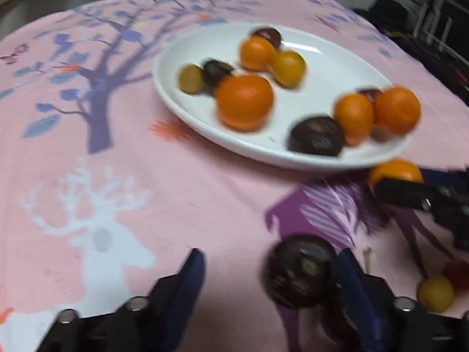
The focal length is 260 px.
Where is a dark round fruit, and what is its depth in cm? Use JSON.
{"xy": [319, 135], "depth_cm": 17.6}
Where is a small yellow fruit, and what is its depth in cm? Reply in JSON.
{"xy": [436, 291], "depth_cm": 13.6}
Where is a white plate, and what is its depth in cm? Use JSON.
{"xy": [336, 71], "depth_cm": 29.6}
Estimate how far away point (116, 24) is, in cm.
29.7
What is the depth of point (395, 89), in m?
0.19
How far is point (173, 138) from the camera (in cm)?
18.5
